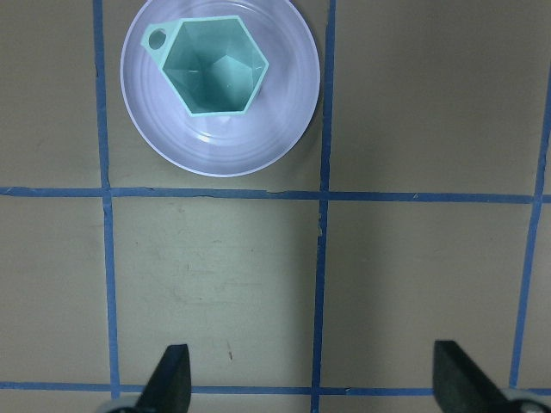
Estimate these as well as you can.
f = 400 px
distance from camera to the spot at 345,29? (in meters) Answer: Approximately 0.417 m
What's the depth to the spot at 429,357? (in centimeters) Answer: Approximately 47.9 cm
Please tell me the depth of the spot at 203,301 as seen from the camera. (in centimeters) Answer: Approximately 46.6 cm
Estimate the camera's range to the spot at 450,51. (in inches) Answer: Approximately 16.6 in
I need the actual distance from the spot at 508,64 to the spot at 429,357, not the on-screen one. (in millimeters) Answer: Approximately 343 mm
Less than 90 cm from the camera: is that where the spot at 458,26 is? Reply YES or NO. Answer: YES
